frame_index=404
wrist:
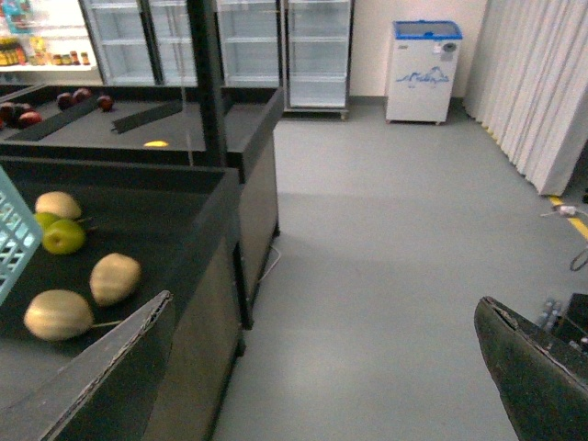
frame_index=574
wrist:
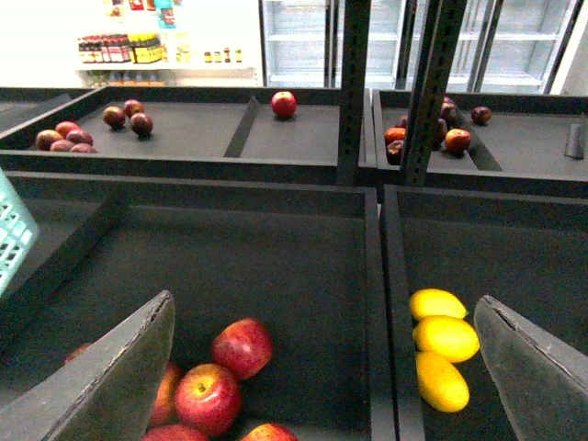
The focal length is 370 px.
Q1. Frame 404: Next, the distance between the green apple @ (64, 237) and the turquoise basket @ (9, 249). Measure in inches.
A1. 6.1 inches

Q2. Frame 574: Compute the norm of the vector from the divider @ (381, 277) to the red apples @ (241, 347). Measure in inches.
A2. 10.3 inches

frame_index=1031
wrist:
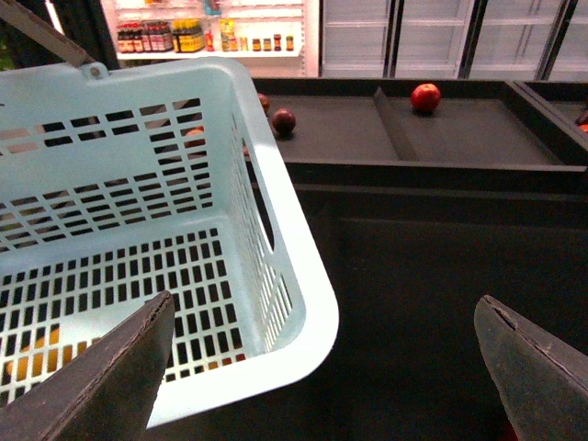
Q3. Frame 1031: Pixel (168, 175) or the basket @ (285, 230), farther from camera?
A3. Pixel (168, 175)

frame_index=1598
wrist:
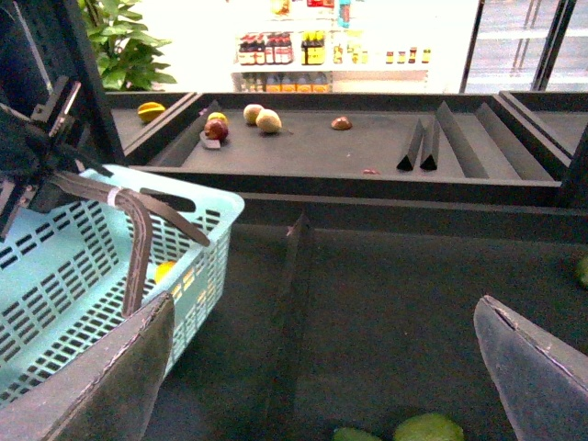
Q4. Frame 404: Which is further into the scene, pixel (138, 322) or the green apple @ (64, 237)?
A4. The green apple @ (64, 237)

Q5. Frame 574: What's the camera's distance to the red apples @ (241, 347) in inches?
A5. 19.4 inches

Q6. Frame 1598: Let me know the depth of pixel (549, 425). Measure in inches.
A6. 2.9 inches

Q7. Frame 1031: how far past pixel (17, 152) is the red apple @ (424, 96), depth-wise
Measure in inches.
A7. 33.0 inches

